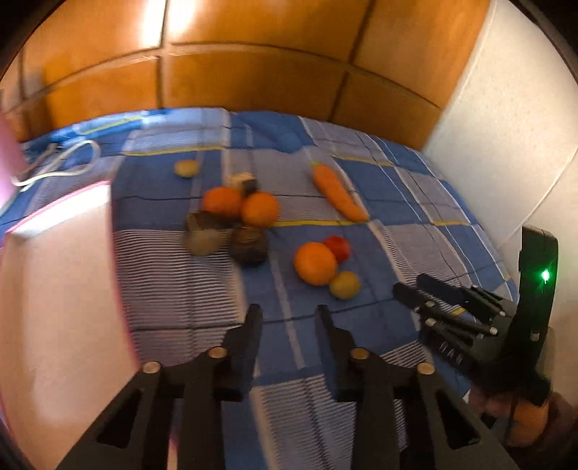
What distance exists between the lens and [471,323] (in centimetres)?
11.5

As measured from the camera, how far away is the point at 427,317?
143 millimetres

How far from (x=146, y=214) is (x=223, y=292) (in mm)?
133

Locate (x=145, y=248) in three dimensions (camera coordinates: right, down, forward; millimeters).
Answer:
(-139, -3, 186)

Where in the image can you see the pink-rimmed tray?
[54, 289]

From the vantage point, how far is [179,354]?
0.142 meters

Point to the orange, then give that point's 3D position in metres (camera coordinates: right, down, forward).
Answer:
(314,263), at (0.025, 0.010, 0.195)

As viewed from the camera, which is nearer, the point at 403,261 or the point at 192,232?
the point at 192,232

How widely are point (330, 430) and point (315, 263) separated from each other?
0.144 meters

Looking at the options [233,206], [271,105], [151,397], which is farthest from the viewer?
[271,105]

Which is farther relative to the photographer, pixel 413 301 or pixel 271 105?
pixel 271 105

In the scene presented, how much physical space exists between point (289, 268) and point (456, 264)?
0.282 metres

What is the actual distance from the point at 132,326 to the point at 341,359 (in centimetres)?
16.2

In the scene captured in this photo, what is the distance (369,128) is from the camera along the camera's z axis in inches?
20.13

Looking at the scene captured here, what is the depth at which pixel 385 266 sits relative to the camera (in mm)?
239

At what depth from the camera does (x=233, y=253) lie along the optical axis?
0.640ft

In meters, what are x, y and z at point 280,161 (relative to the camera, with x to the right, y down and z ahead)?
(-0.011, -0.139, 0.322)

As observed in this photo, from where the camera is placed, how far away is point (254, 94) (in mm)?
382

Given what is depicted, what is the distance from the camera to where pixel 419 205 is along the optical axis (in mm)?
355
